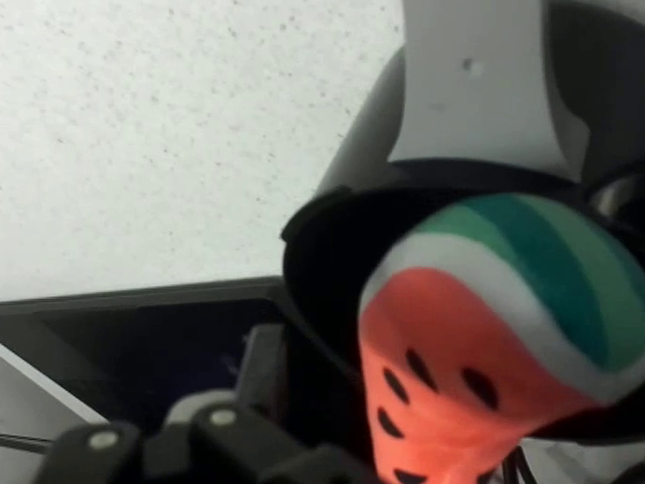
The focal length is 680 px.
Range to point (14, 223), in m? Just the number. 0.437
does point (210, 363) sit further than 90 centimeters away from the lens no
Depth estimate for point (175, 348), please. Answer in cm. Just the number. 46.2
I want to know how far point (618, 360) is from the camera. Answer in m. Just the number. 0.120
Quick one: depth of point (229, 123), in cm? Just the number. 28.0
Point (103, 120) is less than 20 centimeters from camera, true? no
